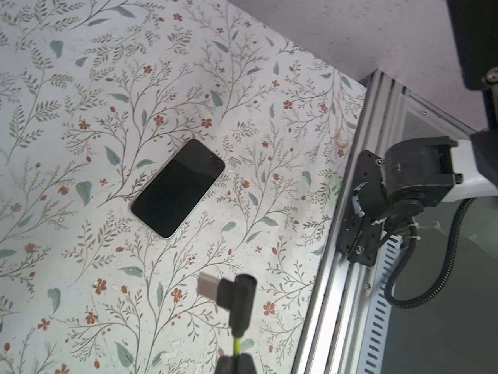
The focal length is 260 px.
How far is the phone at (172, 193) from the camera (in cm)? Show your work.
Physical size ≈ 13.9 cm
Edges: (147, 225), (209, 149)
Size in pixels = √((209 − 147)² + (225 − 149)²) = 98 px
Depth = focal length × physical size / size in pixels = 260 × 13.9 / 98 = 36.9 cm
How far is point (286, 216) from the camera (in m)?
0.411
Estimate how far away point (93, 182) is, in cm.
35.3
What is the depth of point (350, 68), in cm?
58.0
